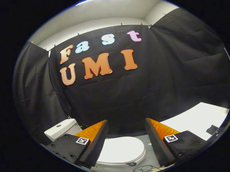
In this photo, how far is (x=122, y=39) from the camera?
1.031 m

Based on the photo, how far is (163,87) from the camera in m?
0.939

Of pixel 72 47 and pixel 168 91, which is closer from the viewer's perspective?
pixel 168 91

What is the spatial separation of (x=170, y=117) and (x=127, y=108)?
707 mm

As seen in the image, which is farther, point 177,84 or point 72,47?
point 72,47

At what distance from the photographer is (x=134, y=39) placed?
1033 millimetres

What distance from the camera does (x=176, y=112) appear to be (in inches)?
34.31

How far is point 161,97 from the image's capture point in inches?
37.03

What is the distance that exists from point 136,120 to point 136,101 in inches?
13.68

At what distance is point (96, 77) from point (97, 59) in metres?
0.302

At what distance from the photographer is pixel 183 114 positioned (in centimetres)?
45.4

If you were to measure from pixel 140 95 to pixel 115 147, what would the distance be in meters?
0.759

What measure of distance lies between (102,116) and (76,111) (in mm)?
417

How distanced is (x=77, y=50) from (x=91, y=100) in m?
0.935

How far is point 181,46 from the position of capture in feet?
2.285

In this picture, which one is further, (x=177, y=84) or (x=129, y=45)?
(x=129, y=45)

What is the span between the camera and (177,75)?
860 millimetres

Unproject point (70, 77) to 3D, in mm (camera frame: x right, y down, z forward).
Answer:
(-668, -145, 1027)

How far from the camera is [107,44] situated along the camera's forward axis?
1.034 meters

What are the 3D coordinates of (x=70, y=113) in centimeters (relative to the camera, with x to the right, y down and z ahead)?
(-74.0, 49.1, 106.0)

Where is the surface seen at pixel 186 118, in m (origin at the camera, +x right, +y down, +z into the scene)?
(0.573, 0.304, 0.386)
